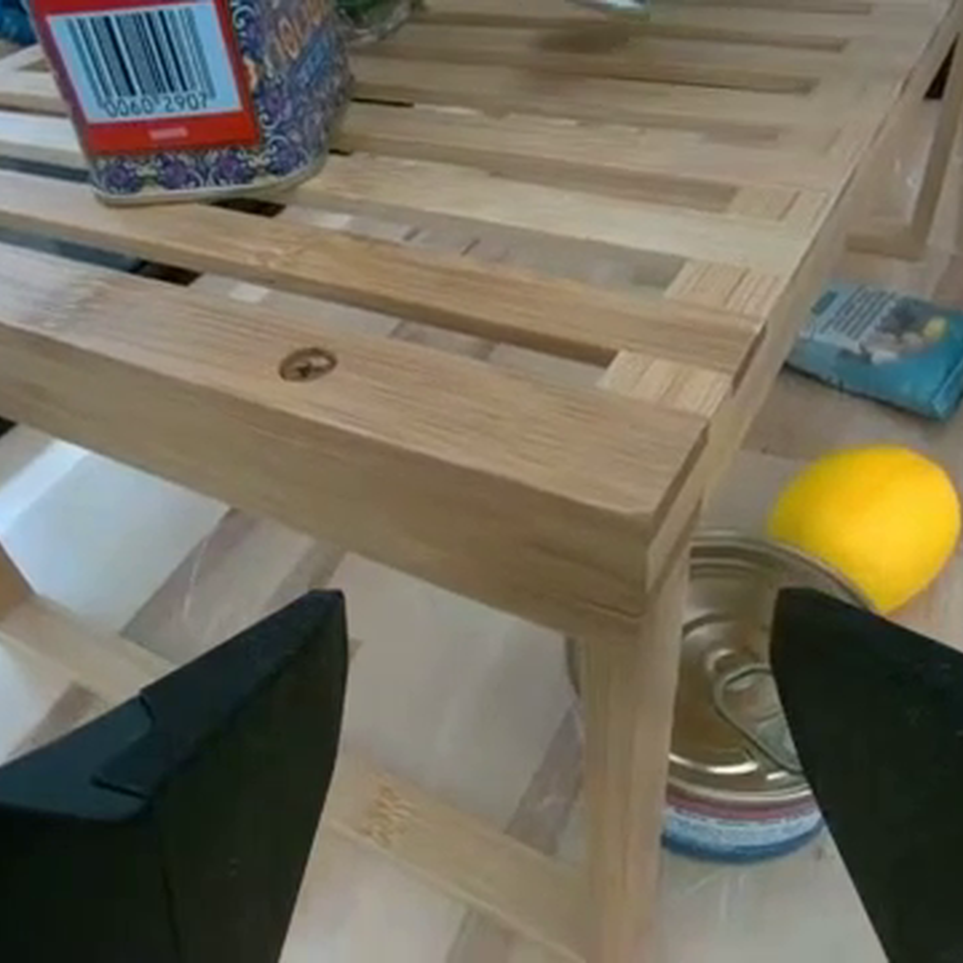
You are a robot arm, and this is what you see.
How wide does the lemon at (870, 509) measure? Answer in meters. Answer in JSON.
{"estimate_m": 0.050}
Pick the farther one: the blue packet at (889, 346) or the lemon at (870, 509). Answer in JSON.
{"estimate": "blue packet"}
